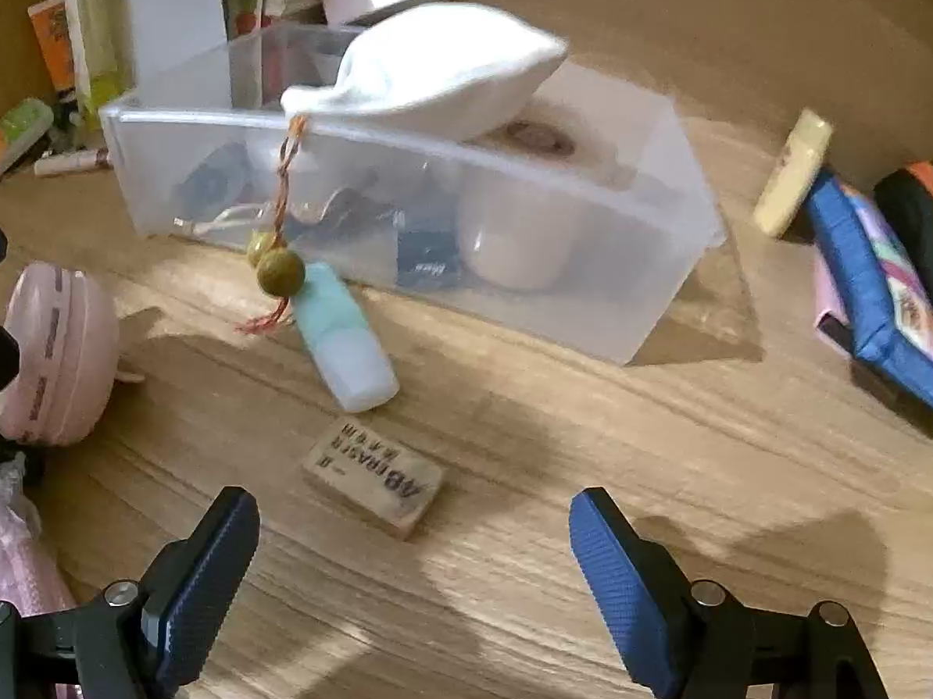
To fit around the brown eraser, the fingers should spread 23 mm.
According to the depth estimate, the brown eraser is 141 mm from the camera.
